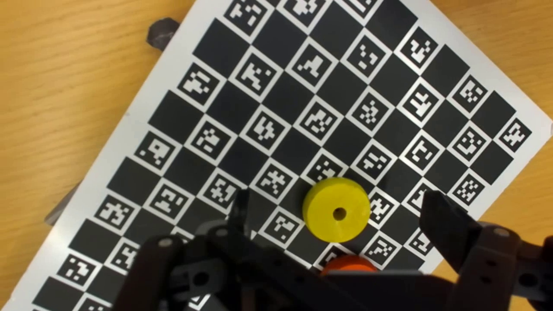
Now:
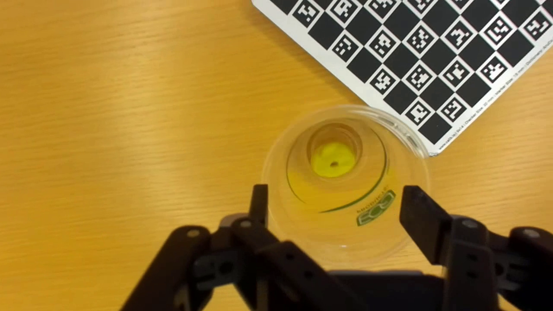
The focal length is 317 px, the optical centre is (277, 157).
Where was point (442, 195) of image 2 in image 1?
out of view
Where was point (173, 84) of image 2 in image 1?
out of view
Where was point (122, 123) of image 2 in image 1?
out of view
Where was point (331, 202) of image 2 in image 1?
out of view
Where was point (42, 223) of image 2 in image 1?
out of view
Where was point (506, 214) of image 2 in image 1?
out of view
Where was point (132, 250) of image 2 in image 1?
out of view
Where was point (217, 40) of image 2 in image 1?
out of view
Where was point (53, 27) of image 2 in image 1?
out of view
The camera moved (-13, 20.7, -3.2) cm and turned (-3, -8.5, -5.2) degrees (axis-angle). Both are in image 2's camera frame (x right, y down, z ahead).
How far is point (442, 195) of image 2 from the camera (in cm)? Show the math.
Same point in image 1: out of view, so can't triangulate
Depth by eye ~ 28.8 cm
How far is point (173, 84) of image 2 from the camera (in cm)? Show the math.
Same point in image 1: out of view, so can't triangulate
Depth by eye ~ 28.3 cm
